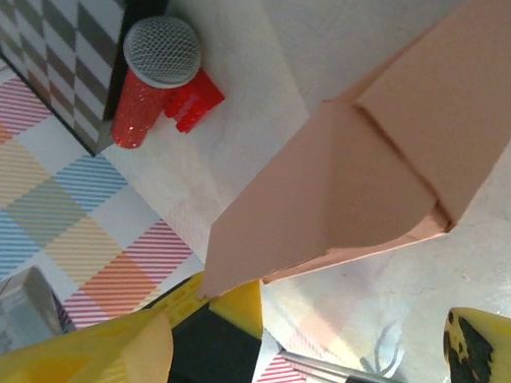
Query: Which border of the image, right or left, is farther from the glittery red tube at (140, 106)? Format: JSON
Result: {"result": "right"}
Query: To group a napkin with the glittery red tube, which side of the photo, left or right, should it be placed on? Format: JSON
Result: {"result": "left"}
